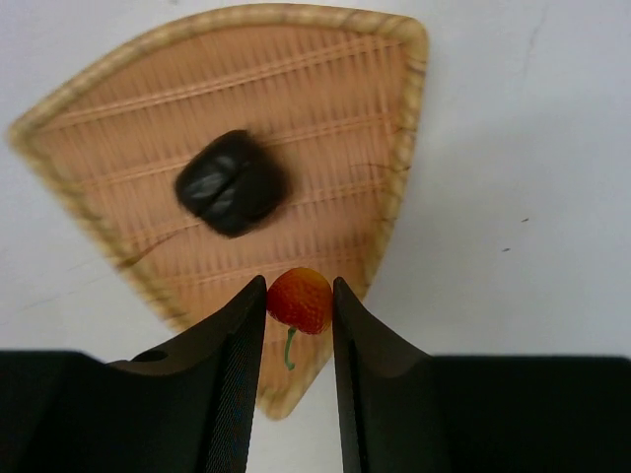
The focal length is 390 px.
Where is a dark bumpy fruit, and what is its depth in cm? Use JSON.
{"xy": [231, 186], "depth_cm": 20.3}
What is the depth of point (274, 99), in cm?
22.0
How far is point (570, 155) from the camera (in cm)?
23.2
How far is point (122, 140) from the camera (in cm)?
22.8
